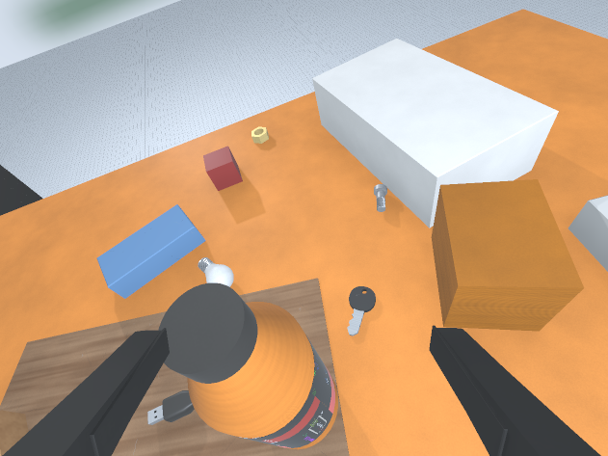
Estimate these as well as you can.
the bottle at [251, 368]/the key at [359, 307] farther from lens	key
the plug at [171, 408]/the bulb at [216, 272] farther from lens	bulb
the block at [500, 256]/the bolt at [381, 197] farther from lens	bolt
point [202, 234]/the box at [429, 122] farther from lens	point [202, 234]
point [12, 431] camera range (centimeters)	22
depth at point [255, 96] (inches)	75
